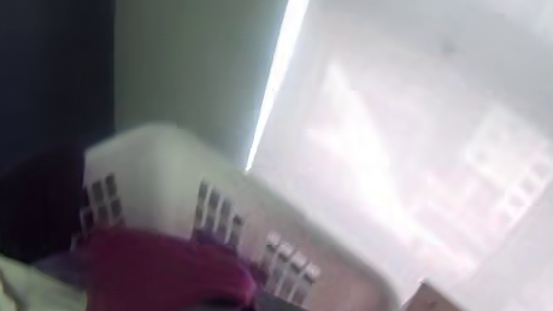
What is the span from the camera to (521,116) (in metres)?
0.49

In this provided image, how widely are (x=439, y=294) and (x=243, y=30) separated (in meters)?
0.57

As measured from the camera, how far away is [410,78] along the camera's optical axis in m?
0.59

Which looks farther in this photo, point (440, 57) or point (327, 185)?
point (327, 185)

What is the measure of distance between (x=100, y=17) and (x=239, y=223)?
0.79m

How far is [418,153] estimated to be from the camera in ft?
2.03

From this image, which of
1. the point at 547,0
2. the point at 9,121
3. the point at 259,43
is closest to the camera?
the point at 547,0

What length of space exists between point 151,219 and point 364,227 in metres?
0.38

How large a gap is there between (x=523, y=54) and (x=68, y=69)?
105.2 cm

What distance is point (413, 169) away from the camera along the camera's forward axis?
0.64m

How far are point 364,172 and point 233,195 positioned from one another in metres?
0.27

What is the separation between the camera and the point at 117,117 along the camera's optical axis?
1.24 m

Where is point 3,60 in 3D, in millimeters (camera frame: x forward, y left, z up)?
(837, 657, 247)

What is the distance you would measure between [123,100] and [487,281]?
3.444 ft

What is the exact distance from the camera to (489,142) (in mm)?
537

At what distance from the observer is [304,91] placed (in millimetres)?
726

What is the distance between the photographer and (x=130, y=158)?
0.55 m

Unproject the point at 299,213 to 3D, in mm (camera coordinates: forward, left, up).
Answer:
(485, -27, -68)

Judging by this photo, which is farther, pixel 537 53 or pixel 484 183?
pixel 484 183

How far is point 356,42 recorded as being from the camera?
2.045 ft

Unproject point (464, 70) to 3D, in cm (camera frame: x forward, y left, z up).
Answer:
(52.6, -26.0, 12.1)

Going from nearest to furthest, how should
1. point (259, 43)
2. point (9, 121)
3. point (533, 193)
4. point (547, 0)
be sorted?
point (547, 0), point (533, 193), point (259, 43), point (9, 121)
